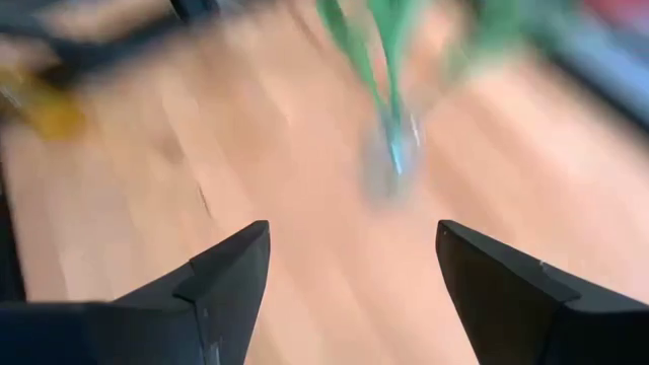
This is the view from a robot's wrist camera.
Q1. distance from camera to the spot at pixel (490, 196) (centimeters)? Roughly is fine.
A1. Roughly 38 cm

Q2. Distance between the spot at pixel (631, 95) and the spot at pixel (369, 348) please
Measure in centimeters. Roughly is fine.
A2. Roughly 44 cm

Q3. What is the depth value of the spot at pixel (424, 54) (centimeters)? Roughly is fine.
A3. Roughly 48 cm

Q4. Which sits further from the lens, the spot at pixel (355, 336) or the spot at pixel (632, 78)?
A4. The spot at pixel (632, 78)

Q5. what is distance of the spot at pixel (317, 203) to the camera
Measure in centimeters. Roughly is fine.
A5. Roughly 40 cm

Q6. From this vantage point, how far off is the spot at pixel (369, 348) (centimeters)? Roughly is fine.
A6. Roughly 33 cm

